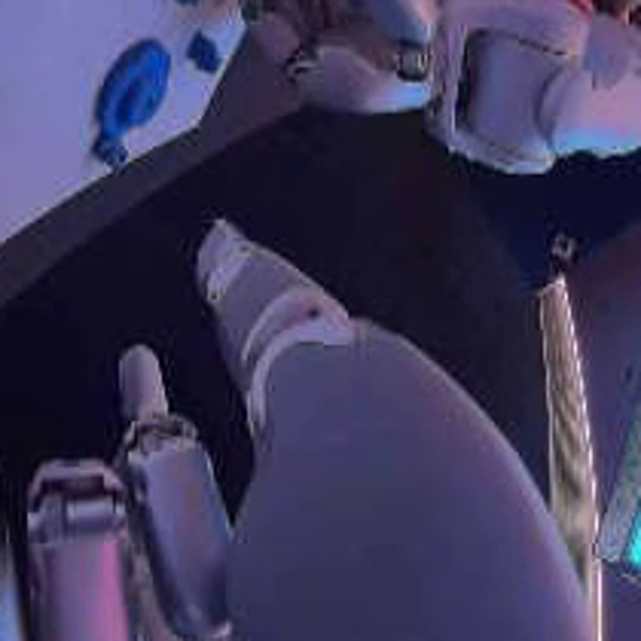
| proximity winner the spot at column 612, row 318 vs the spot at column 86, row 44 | spot at column 86, row 44 |
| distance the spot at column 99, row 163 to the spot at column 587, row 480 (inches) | 82.0 |
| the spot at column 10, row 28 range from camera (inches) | 5.2 |
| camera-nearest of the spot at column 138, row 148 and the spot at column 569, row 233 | spot at column 138, row 148 |
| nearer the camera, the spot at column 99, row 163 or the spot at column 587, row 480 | spot at column 99, row 163 |
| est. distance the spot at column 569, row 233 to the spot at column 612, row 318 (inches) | 26.3 |
